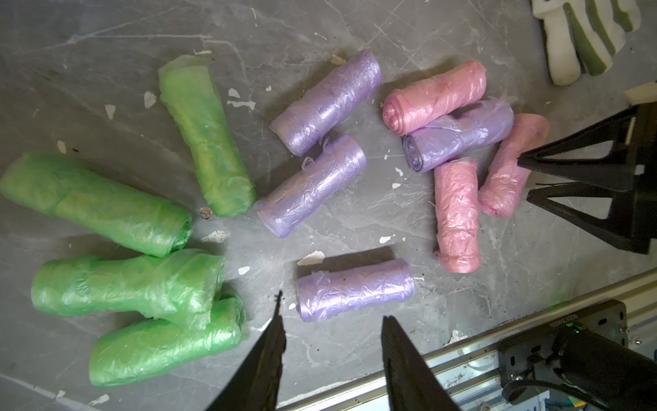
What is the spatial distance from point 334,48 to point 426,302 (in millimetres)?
263

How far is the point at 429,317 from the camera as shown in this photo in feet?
0.832

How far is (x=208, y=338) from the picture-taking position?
173 millimetres

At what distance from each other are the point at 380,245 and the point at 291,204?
106 millimetres

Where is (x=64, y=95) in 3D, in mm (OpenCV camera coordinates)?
(-206, -75, 177)

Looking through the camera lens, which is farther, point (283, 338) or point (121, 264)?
point (121, 264)

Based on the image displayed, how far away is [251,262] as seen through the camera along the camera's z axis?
8.30 inches

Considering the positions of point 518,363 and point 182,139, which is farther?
point 518,363

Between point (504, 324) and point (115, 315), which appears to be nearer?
point (115, 315)

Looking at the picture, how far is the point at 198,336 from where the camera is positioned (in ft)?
0.564

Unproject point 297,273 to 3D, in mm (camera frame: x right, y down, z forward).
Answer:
(-31, 66, 221)

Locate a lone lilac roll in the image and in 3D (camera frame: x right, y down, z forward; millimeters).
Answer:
(356, 288), at (22, 72, 200)

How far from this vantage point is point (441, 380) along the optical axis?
0.258 meters

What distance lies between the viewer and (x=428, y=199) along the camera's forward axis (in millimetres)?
247

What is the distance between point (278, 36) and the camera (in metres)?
0.208

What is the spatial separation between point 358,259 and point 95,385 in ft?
0.708

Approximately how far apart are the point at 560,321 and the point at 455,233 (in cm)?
21.0

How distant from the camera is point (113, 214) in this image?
6.24 inches
